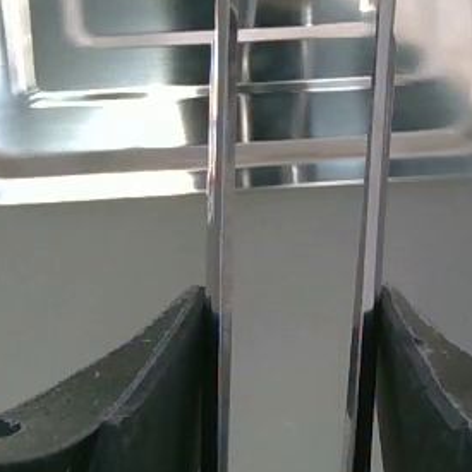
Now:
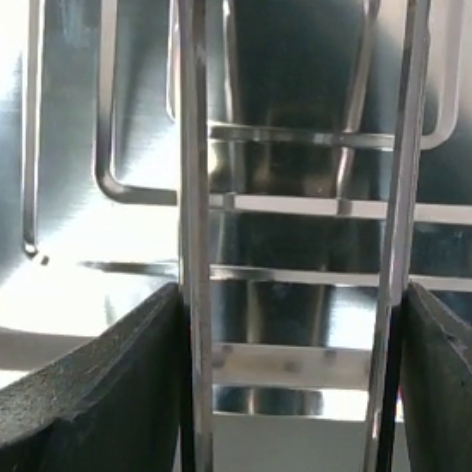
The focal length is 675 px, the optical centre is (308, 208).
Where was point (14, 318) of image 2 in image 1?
[24, 144]
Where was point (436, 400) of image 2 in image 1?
on the gripper
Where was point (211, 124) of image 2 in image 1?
out of view
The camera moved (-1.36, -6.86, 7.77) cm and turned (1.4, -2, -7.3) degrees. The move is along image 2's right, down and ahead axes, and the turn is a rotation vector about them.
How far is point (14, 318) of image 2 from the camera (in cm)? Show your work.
In image 1: (24, 144)
Lens distortion: small
Corrected for the turn = (24, 144) rotated by (-1.4, 2, 7.3) degrees = (61, 128)
Disparity in y = 128 − 318 = -190 px
Pixels from centre = 128 − 208 = -80 px
Depth = (focal length × move down − pixels from centre × move ahead) / disparity = (675 × (-6.86) − (-80) × 7.77) / (-190) = (-4630.5 − (-621.6)) / (-190) = -4008.9 / (-190) = 21.1 cm
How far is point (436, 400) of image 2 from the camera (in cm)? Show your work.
In image 1: it moves with the camera, so can't triangulate
Depth ≈ 10.6 cm
